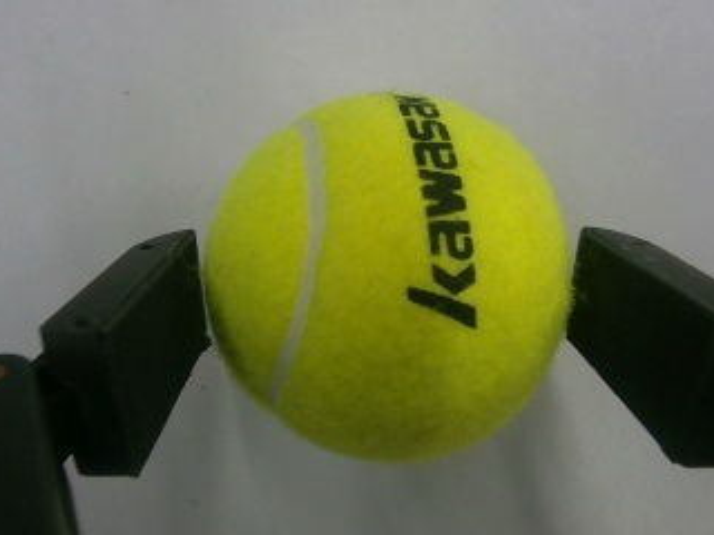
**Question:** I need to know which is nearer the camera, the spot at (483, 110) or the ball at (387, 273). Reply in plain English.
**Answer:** The ball at (387, 273) is closer to the camera.

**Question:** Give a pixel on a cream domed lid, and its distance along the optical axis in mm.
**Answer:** I don't see a cream domed lid.

